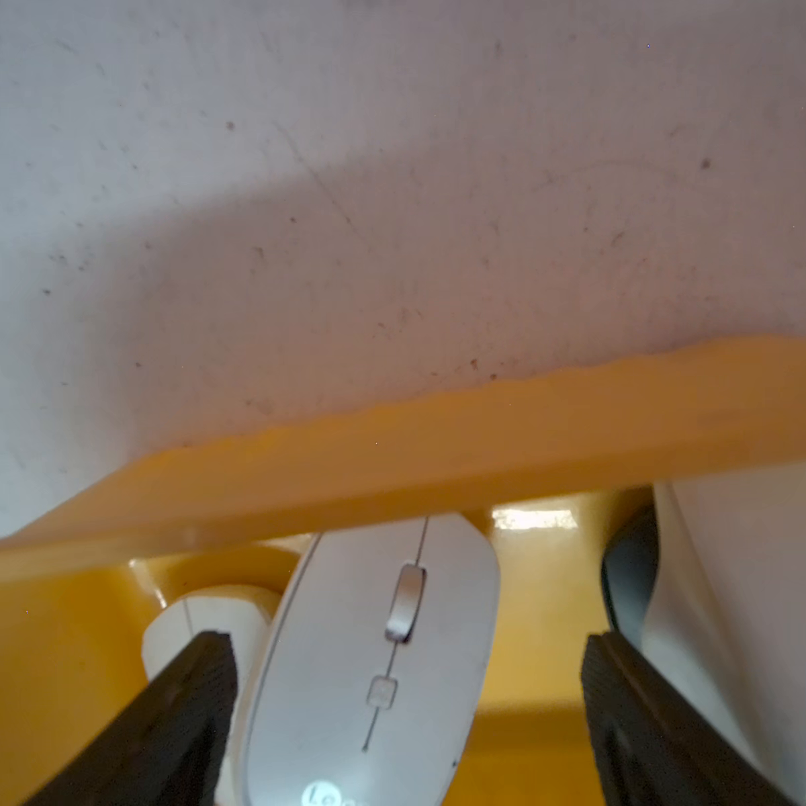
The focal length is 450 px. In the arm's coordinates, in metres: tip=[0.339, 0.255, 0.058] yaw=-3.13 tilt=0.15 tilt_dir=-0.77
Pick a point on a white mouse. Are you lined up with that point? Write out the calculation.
White mouse: at (369, 676)
Going straight down, the gripper lands at: (437, 592)
Error right in the image ≈ -0.015 m
Error up in the image ≈ -0.013 m
Image right, in the arm's axes = (cos(yaw), sin(yaw)) = (cos(-3.13), sin(-3.13)) = (-1.000, -0.012)
Image up, in the arm's axes = (-sin(yaw), cos(yaw)) = (0.012, -1.000)
Move = error right × image right + error up × image up = -0.015 × (-1.000, -0.012) + (-0.013) × (0.012, -1.000) = (0.015, 0.013) m
New position = tip + move = (0.339, 0.255) + (0.015, 0.013) = (0.354, 0.268) m
Length of the move = √(0.015² + 0.013²) = 0.01985 m
Lined up (within 0.02 m)? 0.01985 < 0.02, so yes
